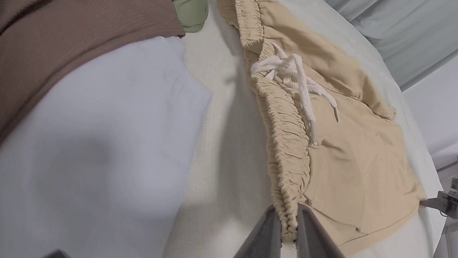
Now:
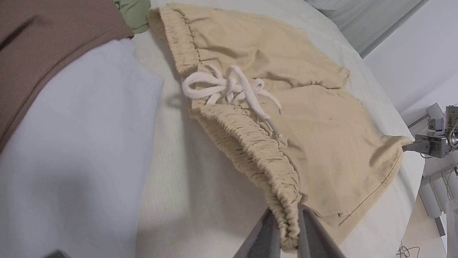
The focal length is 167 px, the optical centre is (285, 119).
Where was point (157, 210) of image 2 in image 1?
[181, 254]
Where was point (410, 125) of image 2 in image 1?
[439, 169]
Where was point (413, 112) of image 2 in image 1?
[444, 156]
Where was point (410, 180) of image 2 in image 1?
[432, 234]
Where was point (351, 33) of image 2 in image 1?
[394, 64]
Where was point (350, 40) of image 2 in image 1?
[392, 72]
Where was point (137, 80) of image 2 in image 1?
[182, 90]
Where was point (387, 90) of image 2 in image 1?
[421, 129]
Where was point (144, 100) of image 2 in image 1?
[186, 117]
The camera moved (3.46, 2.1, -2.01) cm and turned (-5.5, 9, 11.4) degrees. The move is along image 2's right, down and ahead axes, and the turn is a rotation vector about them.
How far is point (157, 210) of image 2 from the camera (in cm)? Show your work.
Same point in image 1: (181, 254)
Lens distortion: too large to triangulate
Depth by eye ≈ 9.3 cm
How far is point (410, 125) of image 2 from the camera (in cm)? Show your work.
Same point in image 1: (439, 169)
Lens distortion: too large to triangulate
Depth by eye ≈ 202.1 cm
